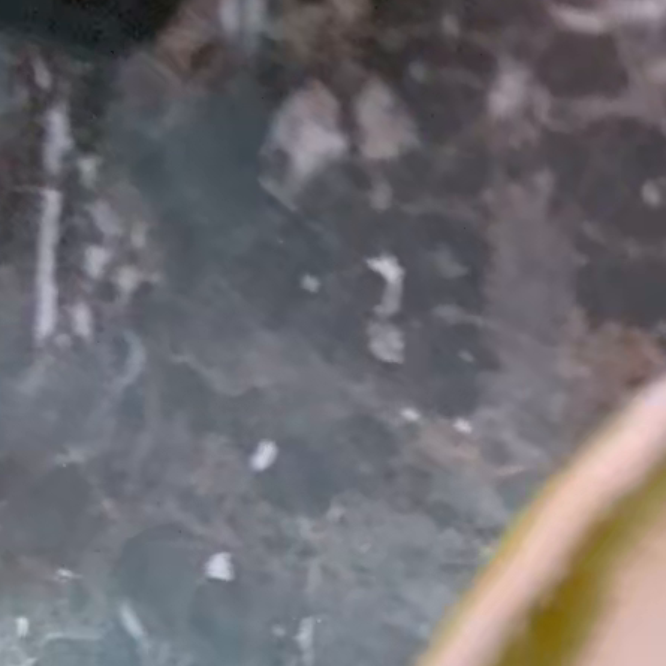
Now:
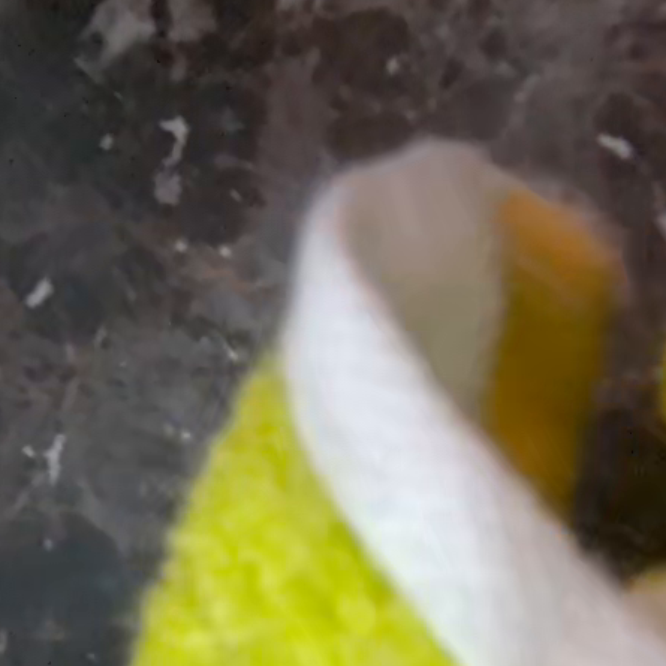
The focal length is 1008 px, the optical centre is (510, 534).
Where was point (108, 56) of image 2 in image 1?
[297, 177]
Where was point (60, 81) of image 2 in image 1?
[249, 207]
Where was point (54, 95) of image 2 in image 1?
[245, 223]
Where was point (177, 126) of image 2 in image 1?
[388, 267]
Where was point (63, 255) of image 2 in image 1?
[283, 414]
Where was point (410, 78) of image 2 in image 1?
out of view
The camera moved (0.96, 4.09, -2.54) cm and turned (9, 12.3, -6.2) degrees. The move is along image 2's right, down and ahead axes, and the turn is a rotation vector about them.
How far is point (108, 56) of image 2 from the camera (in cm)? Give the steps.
Same point in image 1: (297, 177)
Lens distortion: small, but non-square pixels can throw off triangulation
Depth by eye: about 15.3 cm
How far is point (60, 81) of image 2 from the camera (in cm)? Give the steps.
Same point in image 1: (249, 207)
Lens distortion: small, but non-square pixels can throw off triangulation
Depth by eye: about 15.8 cm
